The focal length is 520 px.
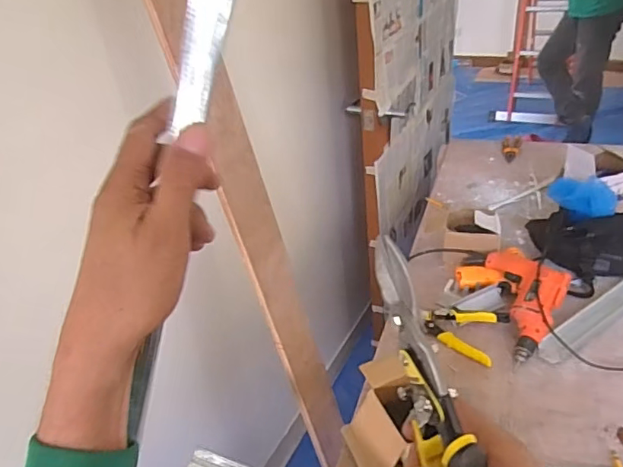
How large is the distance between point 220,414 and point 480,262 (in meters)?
0.692

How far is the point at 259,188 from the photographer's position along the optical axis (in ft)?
2.909

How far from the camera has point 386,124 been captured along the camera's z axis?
133.7cm

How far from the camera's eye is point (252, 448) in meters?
1.299

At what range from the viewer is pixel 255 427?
130.2 centimetres

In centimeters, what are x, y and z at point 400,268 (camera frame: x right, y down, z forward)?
(5.7, 2.3, 33.6)

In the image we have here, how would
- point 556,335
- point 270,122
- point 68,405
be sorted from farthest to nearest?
point 270,122
point 556,335
point 68,405

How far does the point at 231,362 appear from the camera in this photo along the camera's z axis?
120.3cm

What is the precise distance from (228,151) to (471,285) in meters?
0.623

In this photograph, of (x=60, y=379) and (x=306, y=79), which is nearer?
(x=60, y=379)

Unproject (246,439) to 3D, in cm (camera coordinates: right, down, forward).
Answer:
(-16.2, 51.0, 127.7)

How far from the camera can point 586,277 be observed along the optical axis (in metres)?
1.107

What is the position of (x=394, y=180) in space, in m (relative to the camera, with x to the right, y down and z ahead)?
(0.238, -0.152, 1.498)

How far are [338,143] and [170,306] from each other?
1.268 metres

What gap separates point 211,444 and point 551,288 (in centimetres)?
81.4

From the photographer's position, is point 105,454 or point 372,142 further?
point 372,142

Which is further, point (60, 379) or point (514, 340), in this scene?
point (514, 340)

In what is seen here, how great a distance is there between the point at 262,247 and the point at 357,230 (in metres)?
0.789

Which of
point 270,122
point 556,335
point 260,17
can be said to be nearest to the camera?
point 556,335

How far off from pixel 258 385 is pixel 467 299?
21.62 inches

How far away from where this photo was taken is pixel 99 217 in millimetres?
309

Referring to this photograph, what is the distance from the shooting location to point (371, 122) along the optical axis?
1.290 metres

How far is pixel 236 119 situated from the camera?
816 mm
